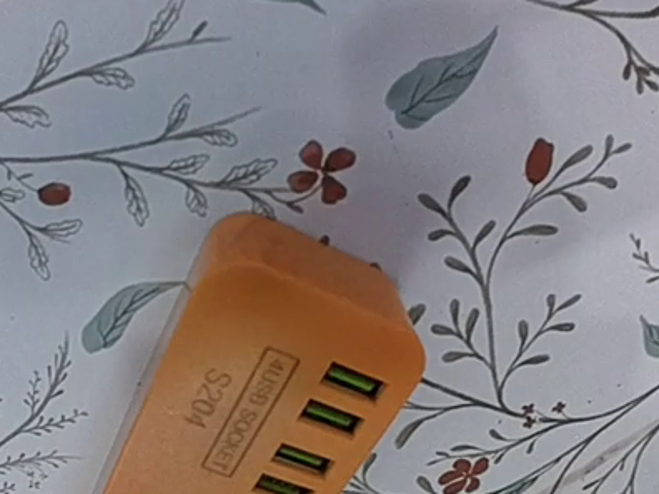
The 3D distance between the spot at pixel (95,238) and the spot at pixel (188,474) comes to 5.8 cm.
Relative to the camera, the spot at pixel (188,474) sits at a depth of 11.3 cm.
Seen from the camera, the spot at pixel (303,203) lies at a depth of 13.0 cm.
